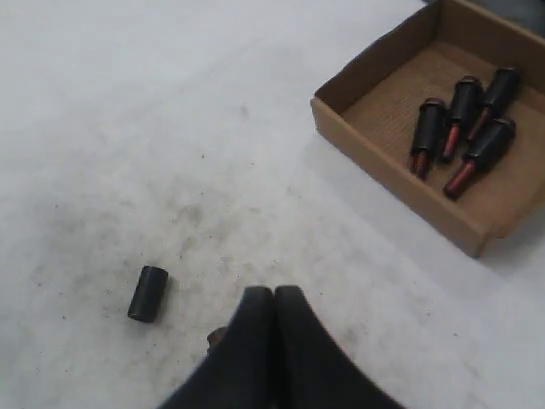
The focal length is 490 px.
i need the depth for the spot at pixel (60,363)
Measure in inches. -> 12.8 inches
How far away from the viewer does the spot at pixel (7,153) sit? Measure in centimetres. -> 42.3 centimetres
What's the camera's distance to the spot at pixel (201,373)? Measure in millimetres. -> 80 millimetres
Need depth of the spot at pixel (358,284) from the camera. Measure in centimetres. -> 32.4 centimetres
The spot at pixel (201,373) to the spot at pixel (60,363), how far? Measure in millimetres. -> 287 millimetres
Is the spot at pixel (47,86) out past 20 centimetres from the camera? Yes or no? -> yes
